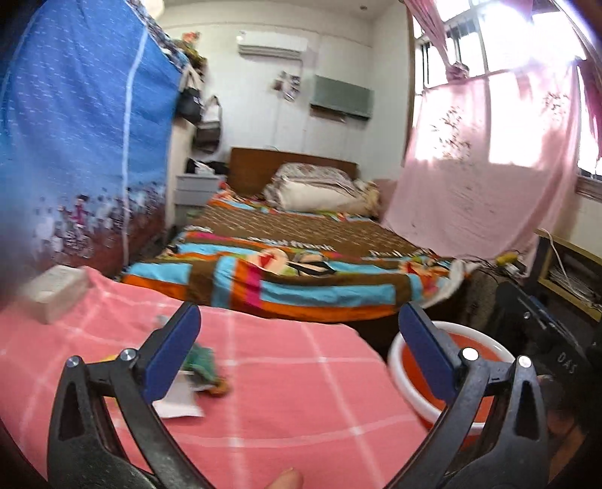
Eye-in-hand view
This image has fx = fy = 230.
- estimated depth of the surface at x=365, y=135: 247.1 centimeters
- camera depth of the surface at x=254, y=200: 213.6 centimeters
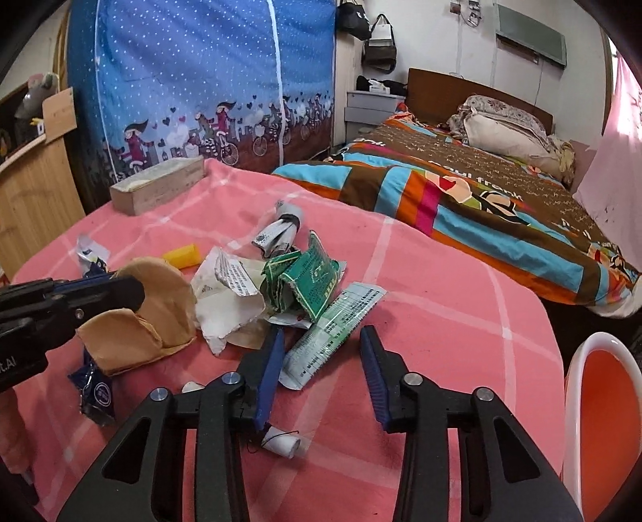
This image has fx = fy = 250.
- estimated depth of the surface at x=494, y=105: 115.8 centimeters
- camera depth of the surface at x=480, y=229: 40.7 centimeters
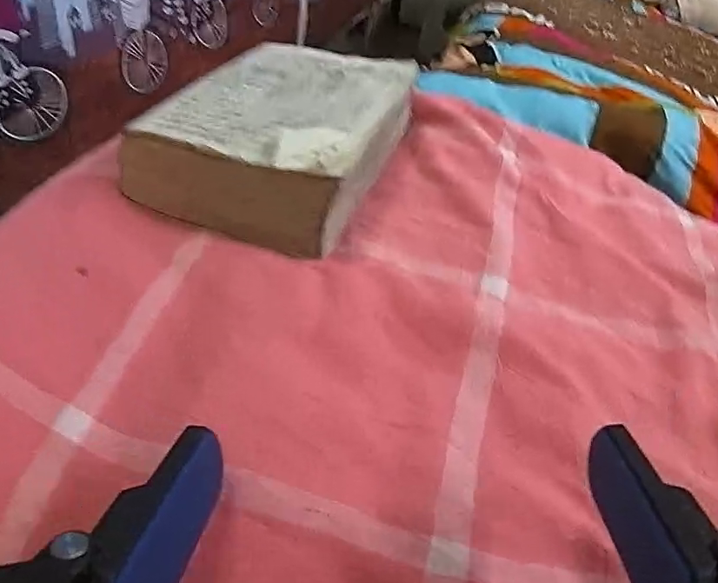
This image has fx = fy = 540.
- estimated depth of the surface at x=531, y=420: 14.6 centimeters
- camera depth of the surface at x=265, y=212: 18.2 centimeters
